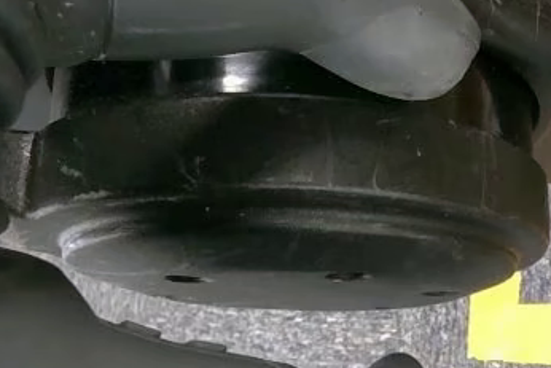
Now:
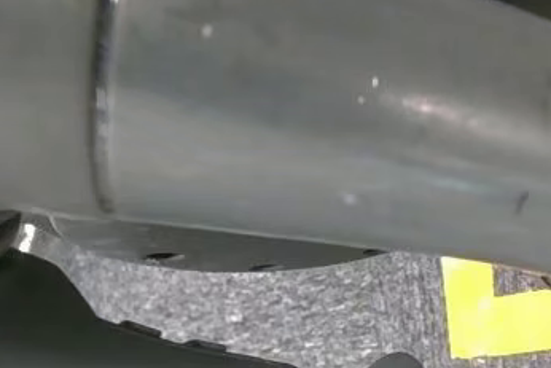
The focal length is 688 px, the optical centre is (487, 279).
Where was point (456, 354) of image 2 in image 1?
[472, 354]
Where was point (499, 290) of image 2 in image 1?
[524, 298]
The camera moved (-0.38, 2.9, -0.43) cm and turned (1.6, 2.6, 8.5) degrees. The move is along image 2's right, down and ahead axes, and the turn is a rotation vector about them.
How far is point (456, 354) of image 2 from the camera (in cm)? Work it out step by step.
Same point in image 1: (472, 354)
Lens distortion: small
Corrected for the turn = (472, 354) rotated by (-1.6, -2.6, -8.5) degrees = (453, 377)
Shift in y = 377 - 354 = 23 px
Pixels from centre = 377 - 279 = 98 px
Depth = (focal length × move down - pixels from centre × move ahead) / shift = (688 × 2.9 - 98 × (-0.43)) / 23 = (1995.2 - (-42.14)) / 23 = 2037.34 / 23 = 88.6 cm
